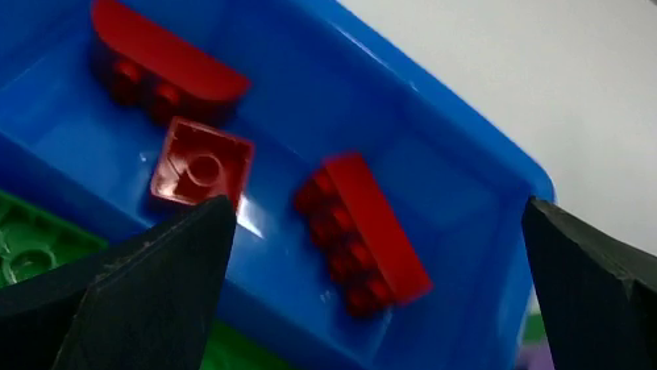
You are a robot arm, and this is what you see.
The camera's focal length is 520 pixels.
* **required jaw opening for the red lego seen at 371,258:** 33 millimeters.
* **length estimate for the red lego seen at 371,258:** 59 millimeters.
